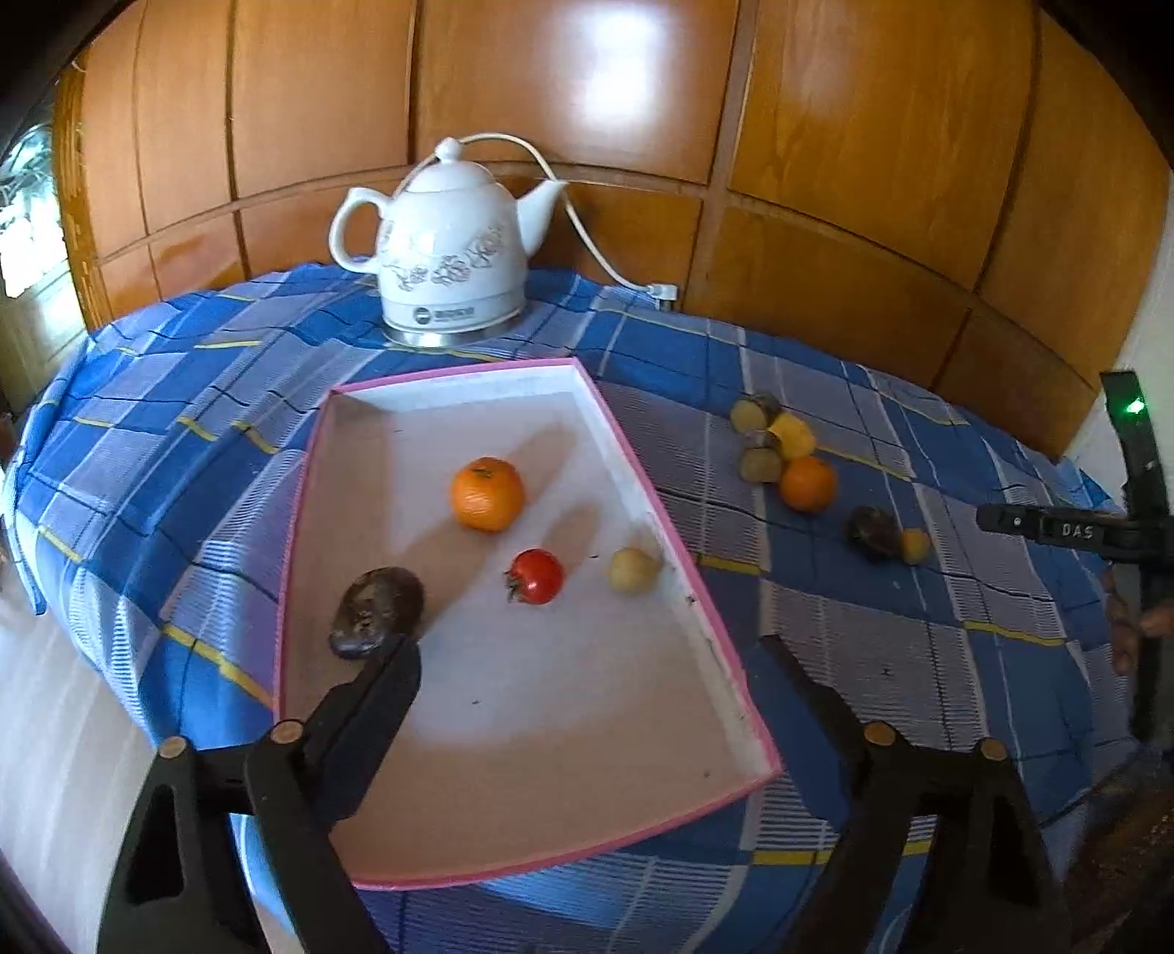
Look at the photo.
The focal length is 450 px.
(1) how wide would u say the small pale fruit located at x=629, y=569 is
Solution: about 2.4 centimeters
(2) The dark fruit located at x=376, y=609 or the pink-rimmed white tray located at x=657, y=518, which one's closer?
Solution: the dark fruit
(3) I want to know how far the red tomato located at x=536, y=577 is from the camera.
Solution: about 20.1 centimeters
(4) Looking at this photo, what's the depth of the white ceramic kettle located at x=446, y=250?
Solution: about 32.8 centimeters
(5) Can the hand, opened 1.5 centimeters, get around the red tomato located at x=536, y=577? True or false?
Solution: false
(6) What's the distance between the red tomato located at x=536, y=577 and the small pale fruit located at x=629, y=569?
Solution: about 4.4 centimeters
